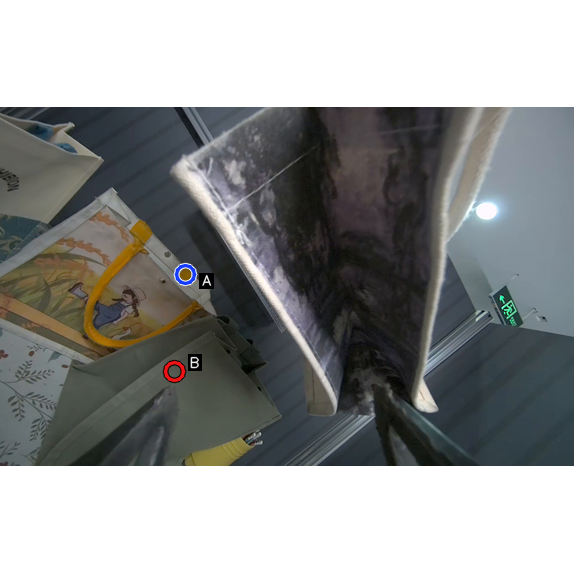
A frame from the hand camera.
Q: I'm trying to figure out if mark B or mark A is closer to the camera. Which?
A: mark B
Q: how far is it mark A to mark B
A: 287 mm
